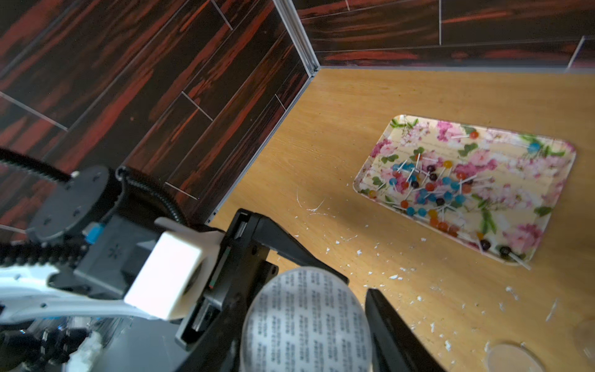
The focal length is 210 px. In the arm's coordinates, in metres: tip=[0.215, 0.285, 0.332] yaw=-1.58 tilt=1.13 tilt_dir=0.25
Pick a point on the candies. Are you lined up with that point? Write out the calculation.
Candies: at (431, 187)
Spot straight below the gripper: (398, 329)
Gap right in the picture ≈ 0.111 m
Gap up in the picture ≈ 0.212 m
Picture right, in the arm's axes = (cos(yaw), sin(yaw)) = (cos(-1.58), sin(-1.58)) = (-0.009, -1.000)
Picture up, in the arm's axes = (-sin(yaw), cos(yaw)) = (1.000, -0.009)
Move = gap right · picture right + gap up · picture up = 0.111 · (-0.009, -1.000) + 0.212 · (1.000, -0.009) = (0.211, -0.113) m
New position = tip + move = (0.215, 0.285) + (0.211, -0.113) = (0.426, 0.172) m
Distance to move = √(0.211² + (-0.113)²) = 0.239 m
Lined up (within 0.02 m)? 0.239 ≥ 0.02, so no
